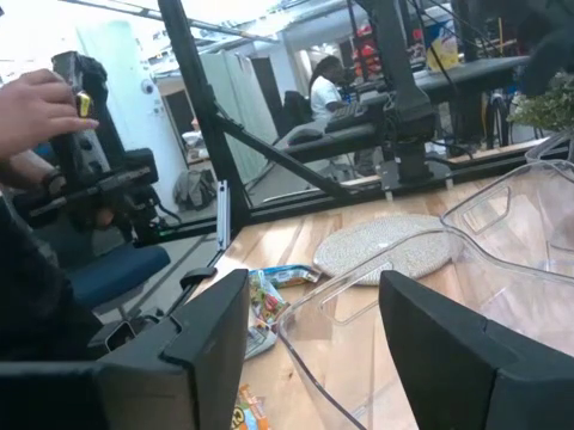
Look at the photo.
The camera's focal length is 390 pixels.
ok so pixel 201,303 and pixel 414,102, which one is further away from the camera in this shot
Pixel 414,102
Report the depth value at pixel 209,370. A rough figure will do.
7 centimetres
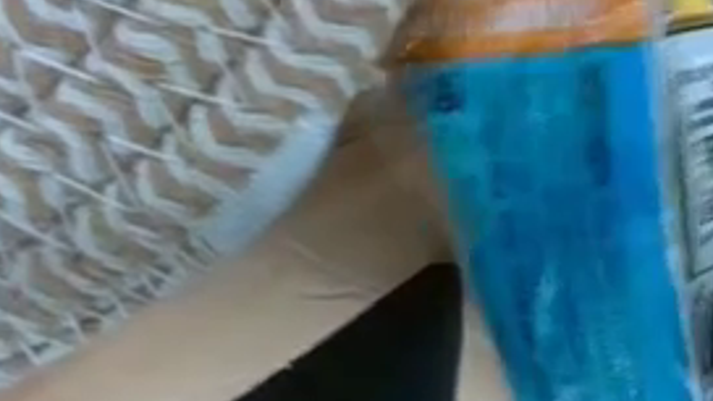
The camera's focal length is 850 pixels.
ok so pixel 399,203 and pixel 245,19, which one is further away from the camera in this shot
Pixel 399,203
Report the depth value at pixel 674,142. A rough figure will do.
8 centimetres
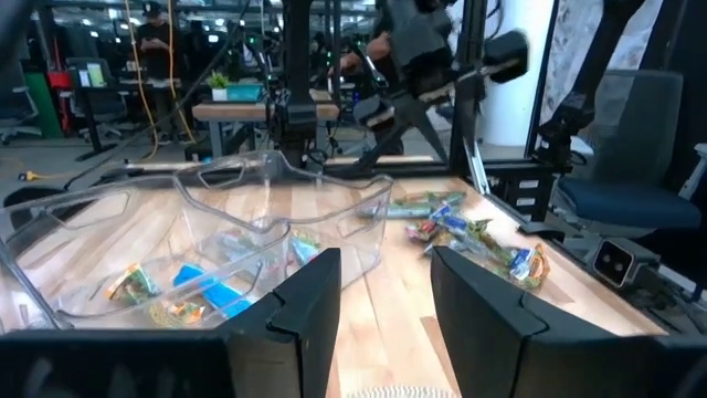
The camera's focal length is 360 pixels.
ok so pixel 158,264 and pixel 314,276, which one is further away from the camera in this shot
Pixel 158,264
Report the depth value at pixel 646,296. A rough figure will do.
38 centimetres
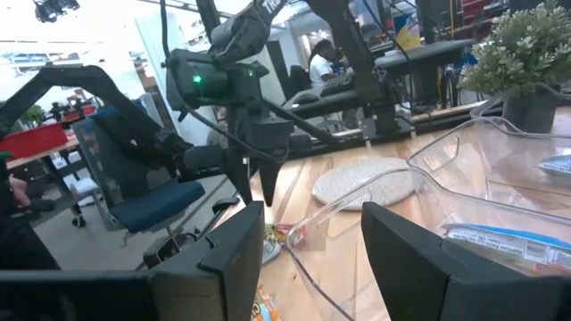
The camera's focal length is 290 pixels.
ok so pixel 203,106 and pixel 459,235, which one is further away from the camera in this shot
Pixel 203,106
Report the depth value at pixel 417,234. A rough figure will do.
8 centimetres
